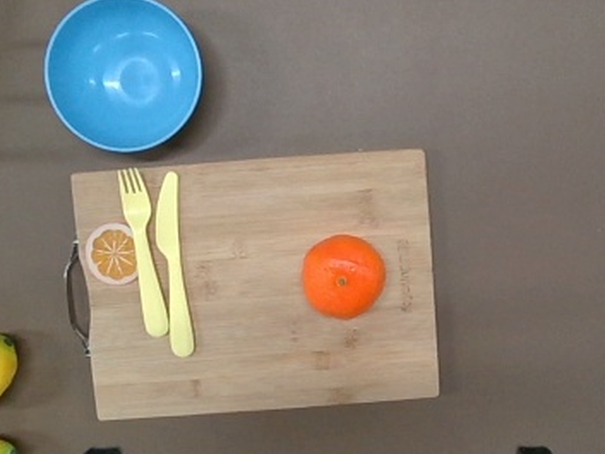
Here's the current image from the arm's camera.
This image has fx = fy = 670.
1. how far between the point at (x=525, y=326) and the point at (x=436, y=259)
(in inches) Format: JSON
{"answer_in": 4.3}
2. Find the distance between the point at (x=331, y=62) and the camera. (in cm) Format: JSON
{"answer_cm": 62.0}
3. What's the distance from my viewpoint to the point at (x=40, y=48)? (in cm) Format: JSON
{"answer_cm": 64.0}
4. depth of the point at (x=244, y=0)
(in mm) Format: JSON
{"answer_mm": 621}
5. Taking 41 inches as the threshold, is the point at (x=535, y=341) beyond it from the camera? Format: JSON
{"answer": false}
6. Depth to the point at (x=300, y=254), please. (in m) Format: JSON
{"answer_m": 0.626}
